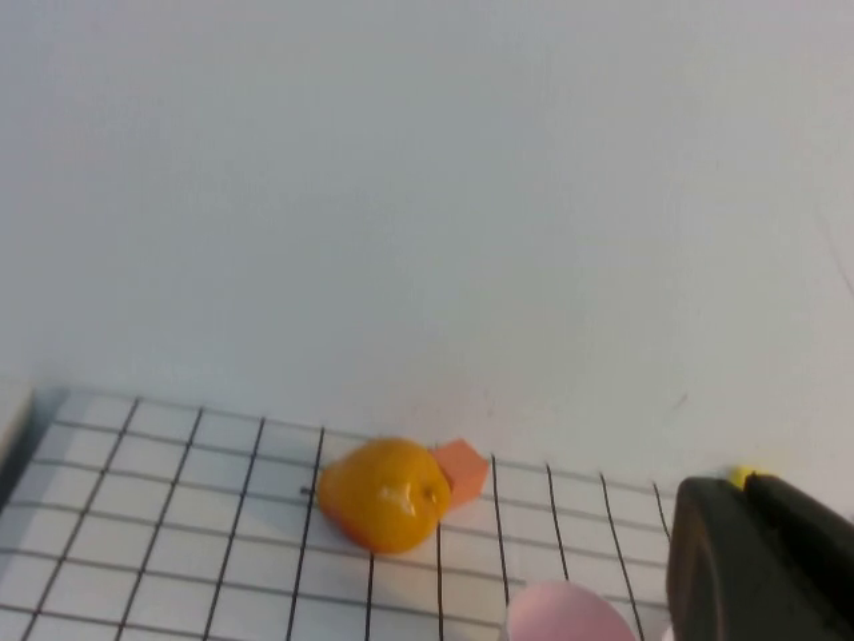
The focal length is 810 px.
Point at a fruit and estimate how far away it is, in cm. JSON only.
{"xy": [387, 493], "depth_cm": 52.0}
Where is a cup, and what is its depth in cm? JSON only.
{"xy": [555, 610], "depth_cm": 46.5}
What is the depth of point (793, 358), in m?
0.638
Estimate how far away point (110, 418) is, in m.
0.599
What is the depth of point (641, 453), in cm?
68.8
